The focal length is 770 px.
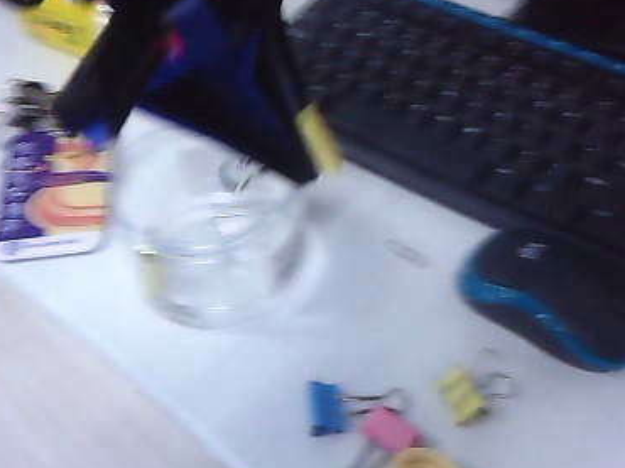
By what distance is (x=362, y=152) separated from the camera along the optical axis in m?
0.478

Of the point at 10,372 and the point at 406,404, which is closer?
the point at 406,404

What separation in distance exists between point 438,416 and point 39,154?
0.311 meters

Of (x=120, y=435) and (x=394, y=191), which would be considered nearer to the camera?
(x=120, y=435)

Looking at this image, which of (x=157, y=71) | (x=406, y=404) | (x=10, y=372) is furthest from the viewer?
(x=10, y=372)

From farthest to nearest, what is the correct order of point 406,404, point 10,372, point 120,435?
point 10,372 → point 120,435 → point 406,404

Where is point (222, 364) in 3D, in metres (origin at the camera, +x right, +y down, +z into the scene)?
(-0.047, 0.068, 0.395)

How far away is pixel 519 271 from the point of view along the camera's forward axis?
1.251 ft

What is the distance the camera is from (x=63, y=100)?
0.663 ft

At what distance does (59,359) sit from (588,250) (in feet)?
1.032

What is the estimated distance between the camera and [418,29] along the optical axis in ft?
1.744

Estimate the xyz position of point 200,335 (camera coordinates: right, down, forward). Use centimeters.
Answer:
(-6.0, 5.4, 40.8)

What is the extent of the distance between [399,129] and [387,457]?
0.694 ft

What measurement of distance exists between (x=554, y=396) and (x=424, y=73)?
0.229m

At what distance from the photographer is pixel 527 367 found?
0.382 m

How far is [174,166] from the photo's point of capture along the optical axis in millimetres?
500

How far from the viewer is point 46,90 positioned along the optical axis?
54.3 centimetres

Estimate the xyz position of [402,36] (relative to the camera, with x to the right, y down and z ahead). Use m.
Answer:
(0.060, -0.131, 0.529)

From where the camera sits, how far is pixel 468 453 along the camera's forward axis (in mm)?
352

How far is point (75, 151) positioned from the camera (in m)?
0.507

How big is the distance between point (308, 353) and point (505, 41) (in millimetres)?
253

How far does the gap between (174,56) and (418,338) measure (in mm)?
217
